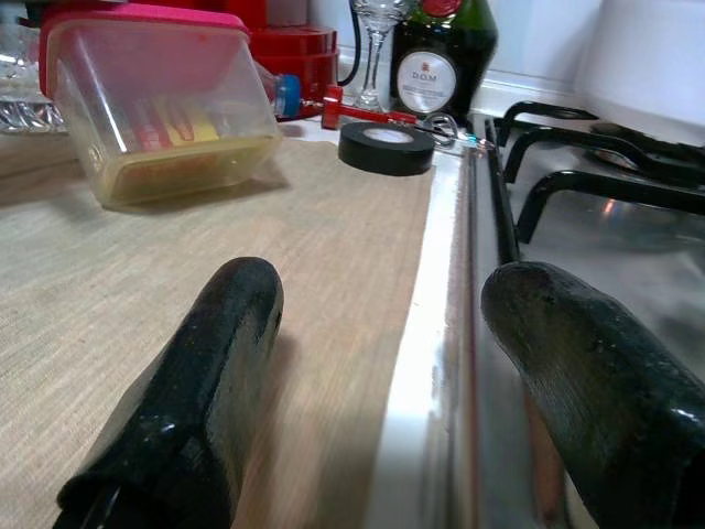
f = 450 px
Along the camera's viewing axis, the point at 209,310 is 7 cm out.
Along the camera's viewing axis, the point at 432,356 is 15 cm out.
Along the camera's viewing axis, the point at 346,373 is 14 cm out.
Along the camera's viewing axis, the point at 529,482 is 10 cm out.
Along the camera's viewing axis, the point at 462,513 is 10 cm out.
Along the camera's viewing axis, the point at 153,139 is 20 cm out.
